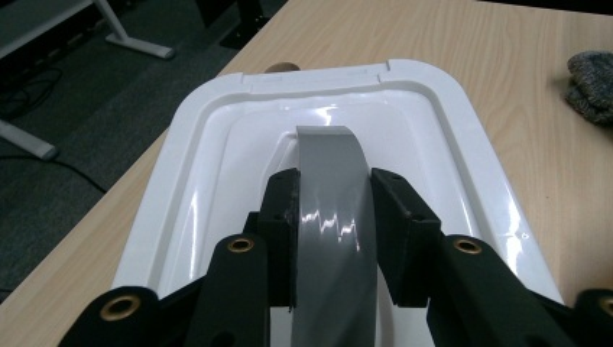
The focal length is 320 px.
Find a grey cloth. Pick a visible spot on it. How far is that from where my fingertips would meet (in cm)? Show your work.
Where the fingertips would meet: at (333, 194), depth ~ 11.4 cm
Grey cloth: at (589, 97), depth ~ 31.1 cm
Ahead = object depth - fingertip depth = 31.1 - 11.4 = 19.7 cm
Right of the fingertips ~ 27.3 cm
Down from the fingertips ~ -8.3 cm
Distance = sqrt(ahead**2 + right**2 + down**2) = sqrt(19.7**2 + 27.3**2 + (-8.3)**2) = 34.7 cm
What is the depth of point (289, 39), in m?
0.459
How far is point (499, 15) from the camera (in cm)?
44.0
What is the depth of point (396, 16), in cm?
46.4
